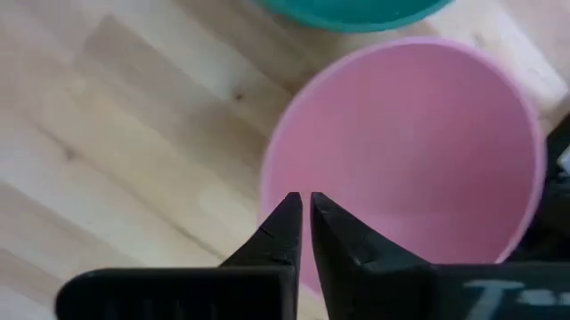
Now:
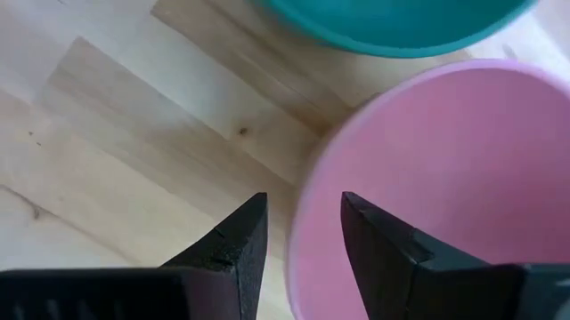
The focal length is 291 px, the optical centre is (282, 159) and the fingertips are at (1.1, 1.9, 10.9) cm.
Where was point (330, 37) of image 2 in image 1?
[309, 19]
